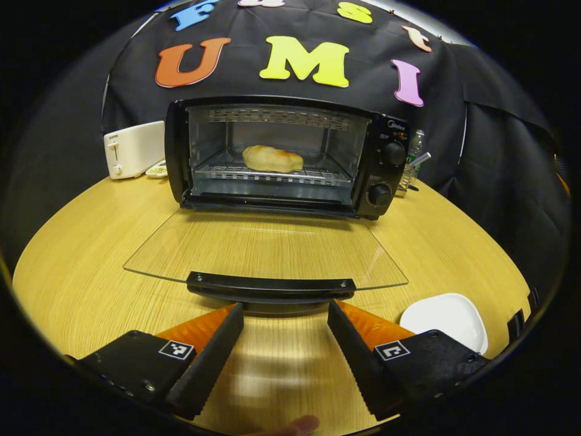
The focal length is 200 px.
Input: nearer the camera? point (138, 196) or point (310, 78)
[A] point (138, 196) [B] point (310, 78)
Output: A
Input: Work out how far point (218, 226) is from the camera's viewpoint.
[A] 10 inches [B] 5 inches [C] 1 inch [D] 3 inches
Output: A
Input: Compare the depth of point (413, 167) and point (333, 88); which is closer to the camera?
[A] point (333, 88) [B] point (413, 167)
Output: B
Input: point (234, 363) further from lens than point (166, 192)
[A] No [B] Yes
Output: A
Input: I'm wondering how far point (310, 78) is from point (218, 226).
[A] 27 inches [B] 41 inches
Output: A
